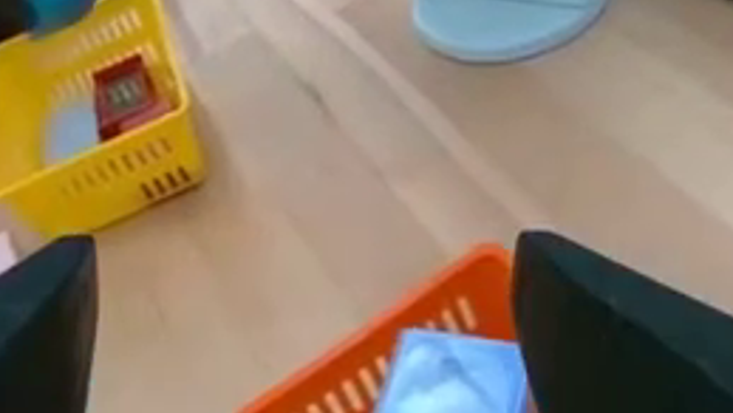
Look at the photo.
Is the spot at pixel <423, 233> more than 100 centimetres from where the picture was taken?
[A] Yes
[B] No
B
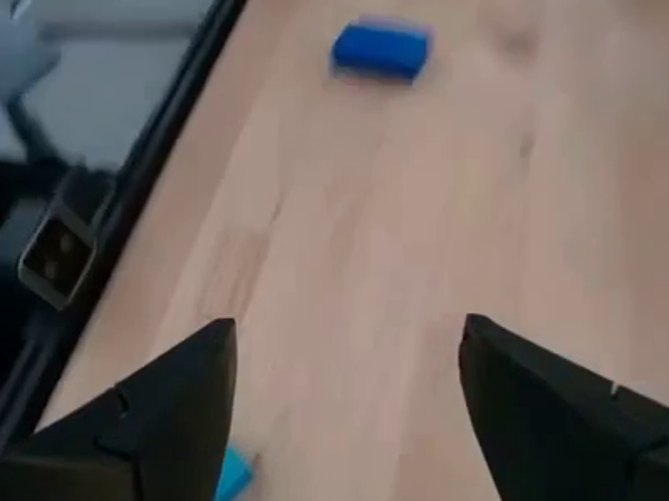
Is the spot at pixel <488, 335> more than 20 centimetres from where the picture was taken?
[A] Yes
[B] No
B
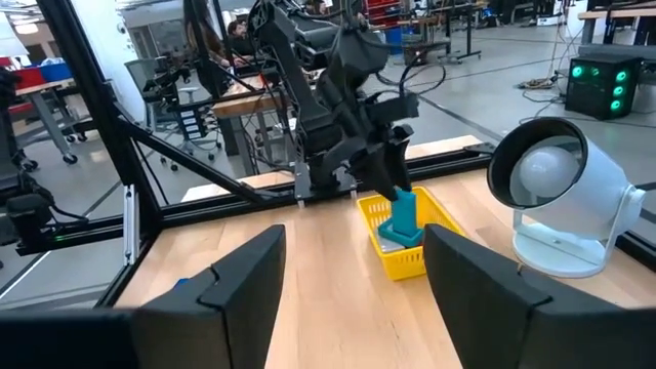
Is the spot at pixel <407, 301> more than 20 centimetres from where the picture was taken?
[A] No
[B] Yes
B
